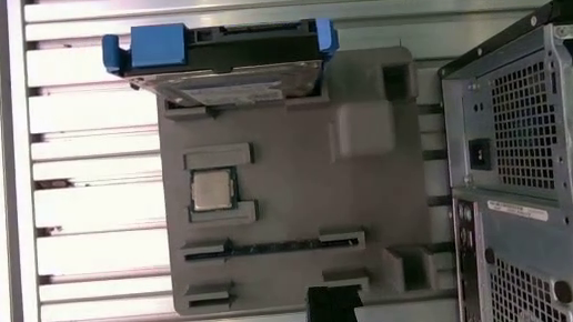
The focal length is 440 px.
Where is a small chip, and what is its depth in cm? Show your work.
Pixel: (211, 185)
Edges: (192, 191), (234, 189)
Size in pixels = √((234 − 192)² + (191 − 189)²) = 42 px
True size ≈ 3.4 cm
Distance = focal length × true size ÷ size in pixels = 440 × 3.4 ÷ 42 = 35.6 cm
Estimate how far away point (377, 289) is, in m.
0.366
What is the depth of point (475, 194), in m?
0.319
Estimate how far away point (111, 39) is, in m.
0.211
